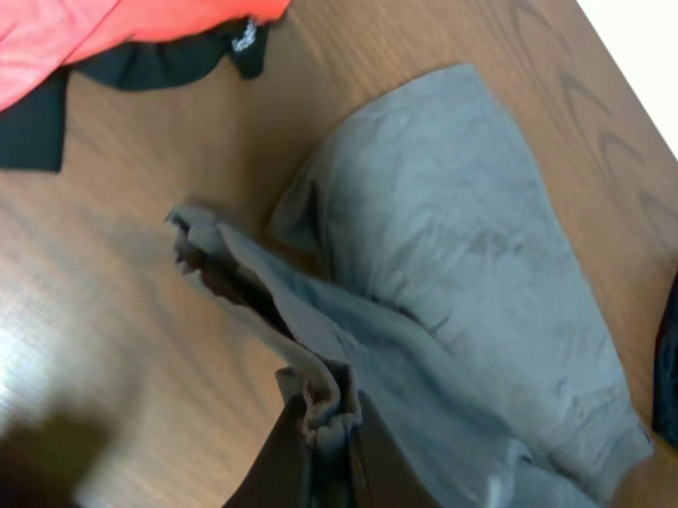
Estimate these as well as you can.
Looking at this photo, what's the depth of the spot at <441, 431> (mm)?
393 mm.

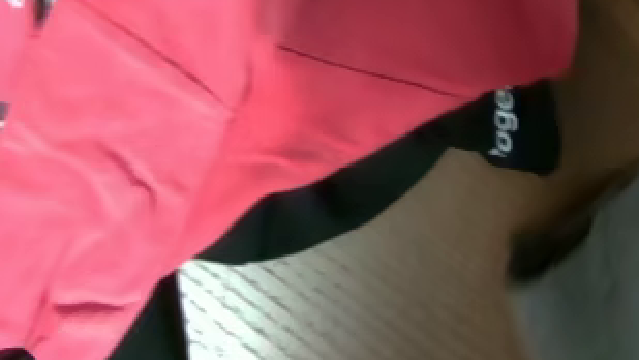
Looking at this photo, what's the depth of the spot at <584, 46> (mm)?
240 mm.

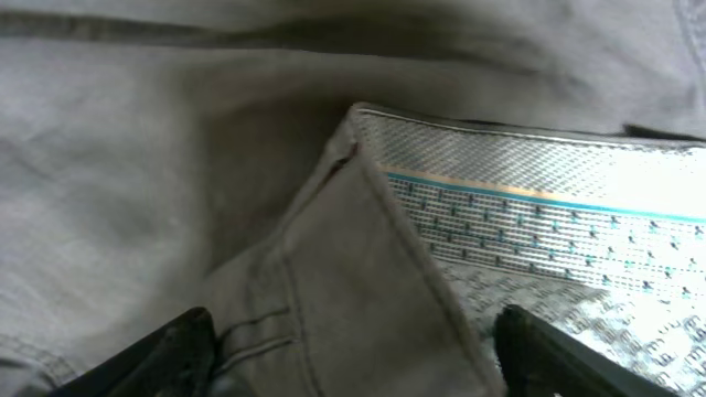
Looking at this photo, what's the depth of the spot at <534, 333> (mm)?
77 mm.

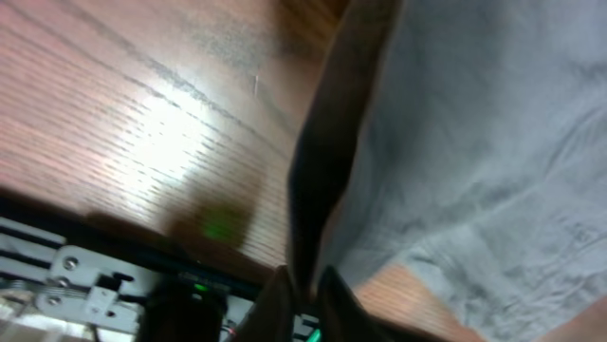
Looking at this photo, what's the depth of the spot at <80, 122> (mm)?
202 mm.

